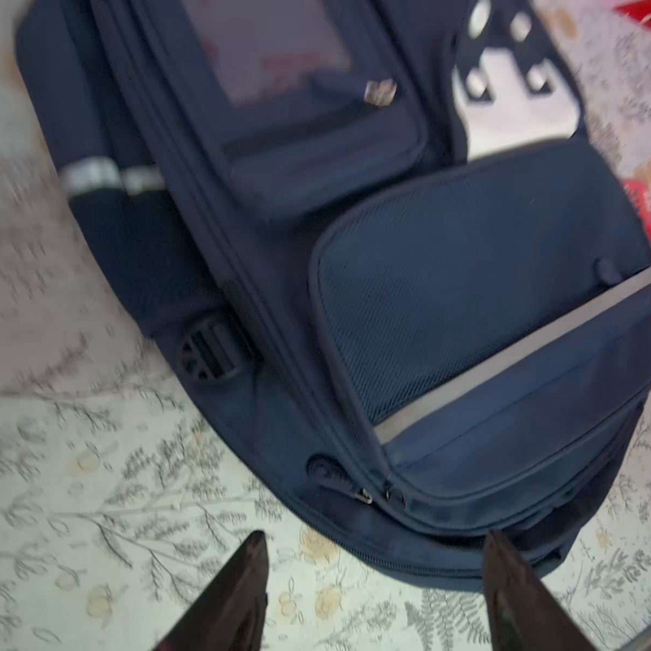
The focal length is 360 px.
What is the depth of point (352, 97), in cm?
21.1
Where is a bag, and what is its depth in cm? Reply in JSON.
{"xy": [355, 213], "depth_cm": 18.2}
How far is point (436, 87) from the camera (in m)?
0.227
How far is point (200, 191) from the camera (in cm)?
18.1
